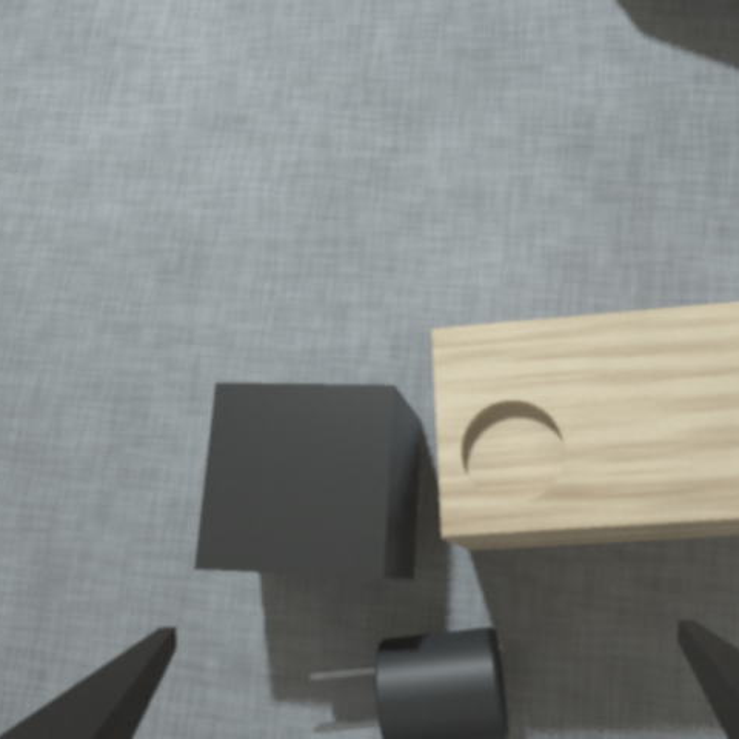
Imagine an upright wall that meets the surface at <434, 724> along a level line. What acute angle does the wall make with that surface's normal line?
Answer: About 28 deg
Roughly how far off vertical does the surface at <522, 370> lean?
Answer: About 90 deg
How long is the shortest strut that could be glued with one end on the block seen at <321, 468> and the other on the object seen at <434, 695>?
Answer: About 0.6 inches
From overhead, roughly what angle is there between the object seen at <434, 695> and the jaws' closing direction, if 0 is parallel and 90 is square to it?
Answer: About 6 deg
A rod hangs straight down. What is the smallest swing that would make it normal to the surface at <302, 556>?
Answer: About 0 deg
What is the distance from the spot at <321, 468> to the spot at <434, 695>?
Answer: About 2.4 inches
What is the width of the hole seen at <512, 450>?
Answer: About 0.9 inches
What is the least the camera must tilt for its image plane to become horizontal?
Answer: About 19 deg
